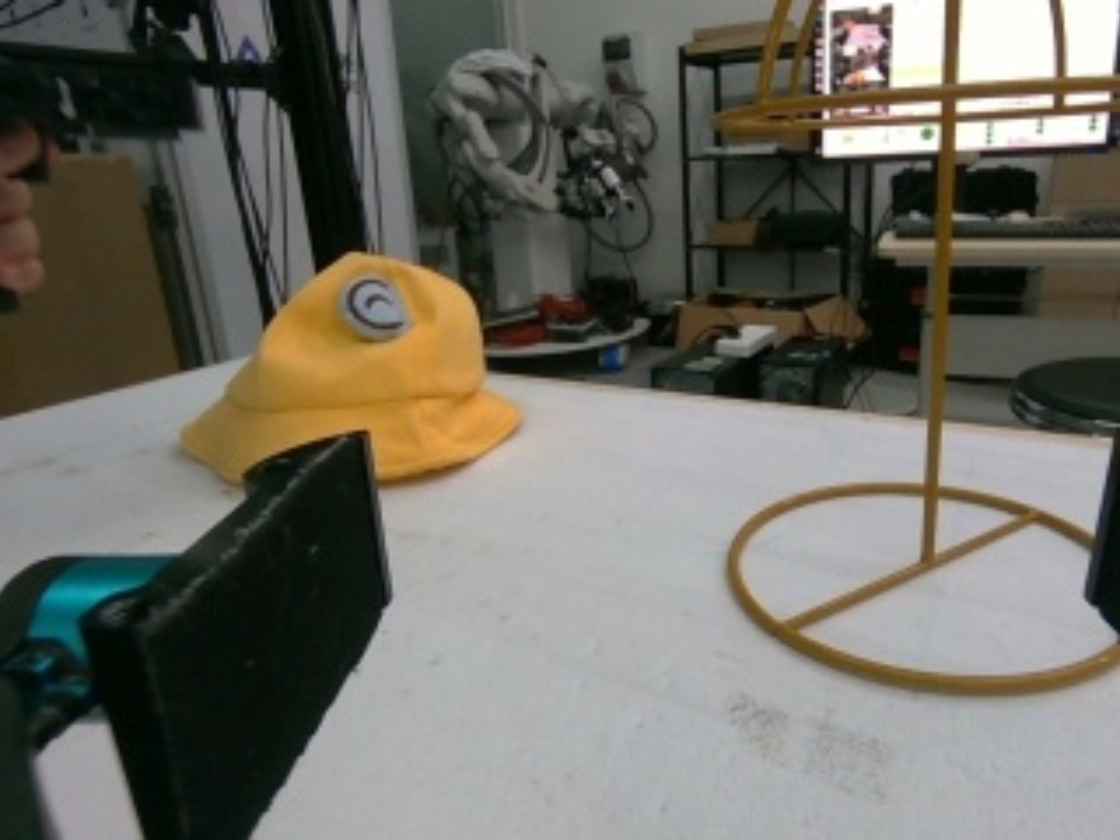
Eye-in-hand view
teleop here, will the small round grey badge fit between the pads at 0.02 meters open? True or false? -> False
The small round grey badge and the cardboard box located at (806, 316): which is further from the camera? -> The cardboard box
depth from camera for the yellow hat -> About 0.437 meters
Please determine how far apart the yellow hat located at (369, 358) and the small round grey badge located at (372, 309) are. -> About 0.034 meters
